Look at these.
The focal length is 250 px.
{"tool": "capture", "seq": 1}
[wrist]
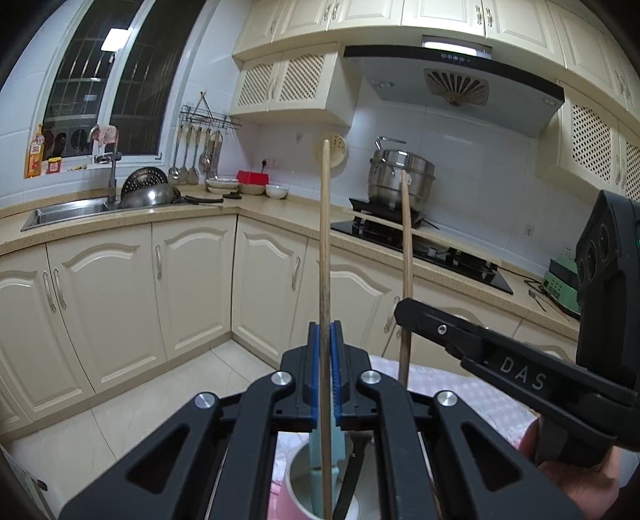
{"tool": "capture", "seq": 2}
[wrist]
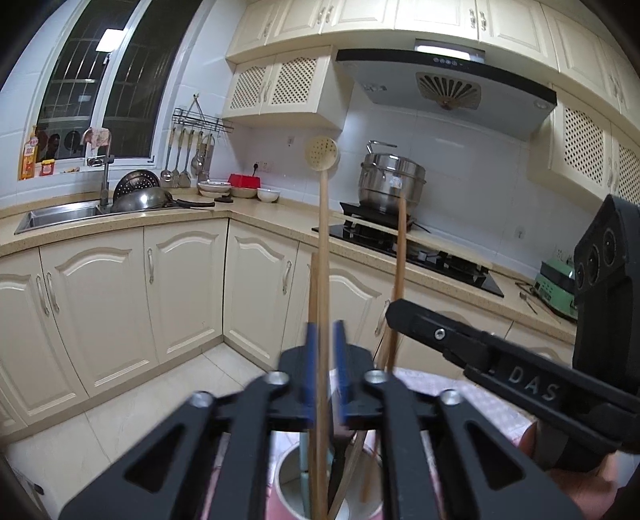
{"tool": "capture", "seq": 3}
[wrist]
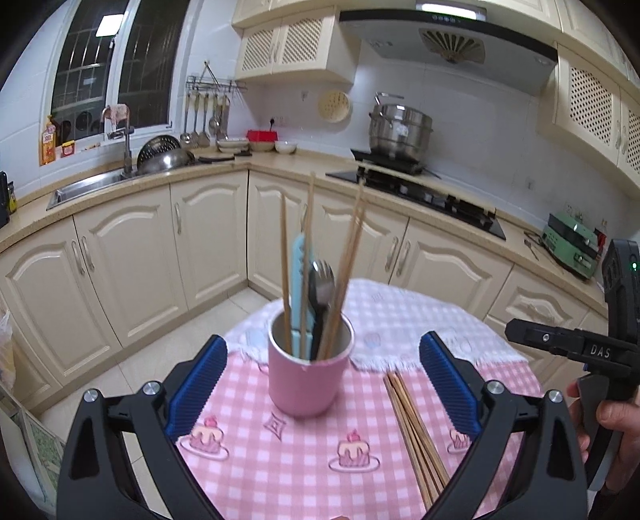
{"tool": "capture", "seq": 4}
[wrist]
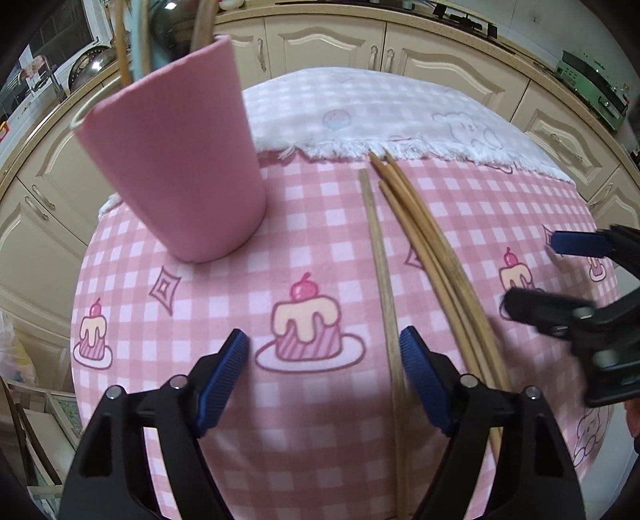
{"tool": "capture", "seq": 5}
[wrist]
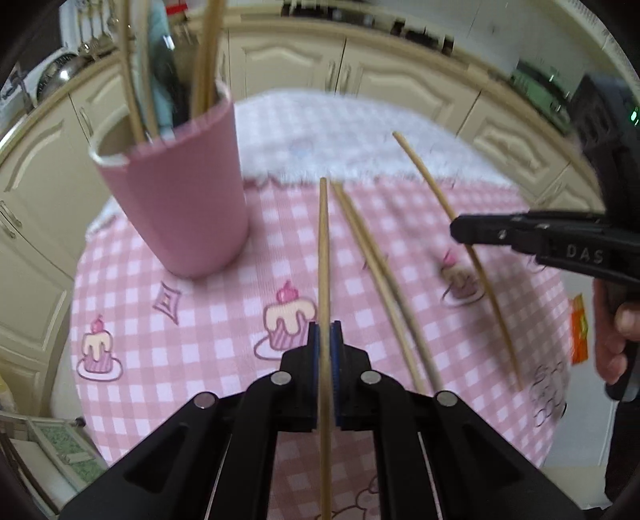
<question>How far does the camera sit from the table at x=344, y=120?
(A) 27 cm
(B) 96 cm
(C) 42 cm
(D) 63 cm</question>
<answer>(A) 27 cm</answer>
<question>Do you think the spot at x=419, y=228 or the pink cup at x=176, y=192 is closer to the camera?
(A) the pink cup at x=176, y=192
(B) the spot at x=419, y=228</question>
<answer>(A) the pink cup at x=176, y=192</answer>
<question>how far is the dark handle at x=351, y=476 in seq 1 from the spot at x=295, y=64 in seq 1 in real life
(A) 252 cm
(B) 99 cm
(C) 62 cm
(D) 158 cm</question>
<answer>(D) 158 cm</answer>
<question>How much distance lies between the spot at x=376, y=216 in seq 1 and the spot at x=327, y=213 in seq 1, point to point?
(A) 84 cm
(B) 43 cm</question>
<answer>(A) 84 cm</answer>
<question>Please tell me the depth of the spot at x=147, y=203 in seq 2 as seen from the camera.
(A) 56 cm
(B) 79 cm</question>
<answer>(B) 79 cm</answer>
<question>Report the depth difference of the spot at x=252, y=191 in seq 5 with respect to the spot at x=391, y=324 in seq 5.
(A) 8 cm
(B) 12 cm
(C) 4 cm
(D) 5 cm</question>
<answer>(C) 4 cm</answer>
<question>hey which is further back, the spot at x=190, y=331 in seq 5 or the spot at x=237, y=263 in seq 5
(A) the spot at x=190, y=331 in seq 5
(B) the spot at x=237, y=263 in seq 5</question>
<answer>(B) the spot at x=237, y=263 in seq 5</answer>
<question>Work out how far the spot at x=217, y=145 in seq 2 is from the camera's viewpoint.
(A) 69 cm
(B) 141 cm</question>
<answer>(B) 141 cm</answer>
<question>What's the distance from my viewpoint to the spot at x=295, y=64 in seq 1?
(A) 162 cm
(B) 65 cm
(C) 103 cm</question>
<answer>(C) 103 cm</answer>
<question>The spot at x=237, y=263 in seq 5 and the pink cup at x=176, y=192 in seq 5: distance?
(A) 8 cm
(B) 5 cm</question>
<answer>(A) 8 cm</answer>
